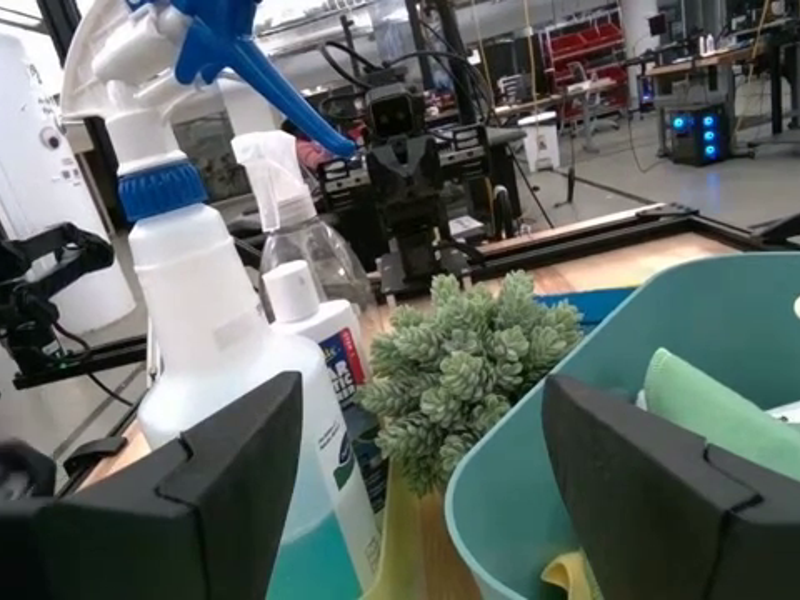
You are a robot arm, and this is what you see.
Question: How should I move — left/right, up/down — so the gripper aims at the yellow cloth located at [567, 574] (m)?
Answer: 0.072 to the right and 0.133 down

Question: up or down in the cam view to aim at the green cloth located at [690, 399]
Answer: down

Question: From the jaws, how far left or right is the green cloth located at [690, 399] (m)?
Answer: 0.125 to the right

Question: camera to the teal basket located at [712, 310] distance pls
In m, please. Digits only.
Answer: 0.323

Question: How far forward must the end effector still travel before its fingertips draw even with the yellow cloth located at [567, 574] (m)? Digits only.
Answer: 0.079

